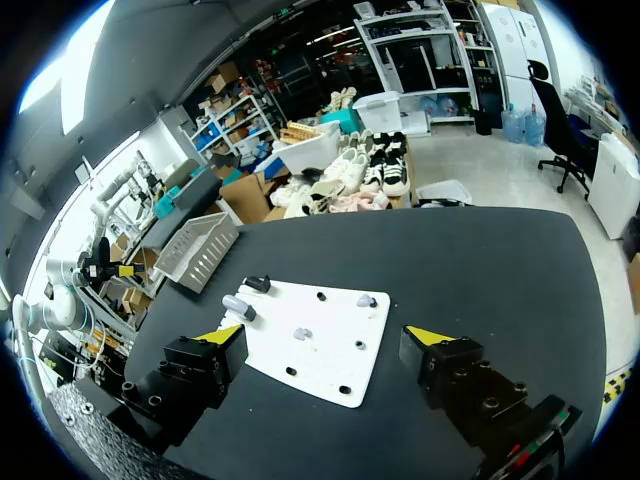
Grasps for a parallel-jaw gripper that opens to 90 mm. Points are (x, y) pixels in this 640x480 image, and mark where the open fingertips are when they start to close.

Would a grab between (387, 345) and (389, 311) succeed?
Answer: No

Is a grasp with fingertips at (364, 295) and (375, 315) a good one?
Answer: Yes

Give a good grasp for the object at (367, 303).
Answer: [[367, 290], [370, 321]]

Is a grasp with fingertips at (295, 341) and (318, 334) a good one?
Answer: Yes

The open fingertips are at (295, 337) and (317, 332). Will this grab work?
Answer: Yes

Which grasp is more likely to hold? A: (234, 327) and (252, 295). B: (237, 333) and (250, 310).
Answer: A

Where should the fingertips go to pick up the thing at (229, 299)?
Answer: [[237, 322], [249, 300]]

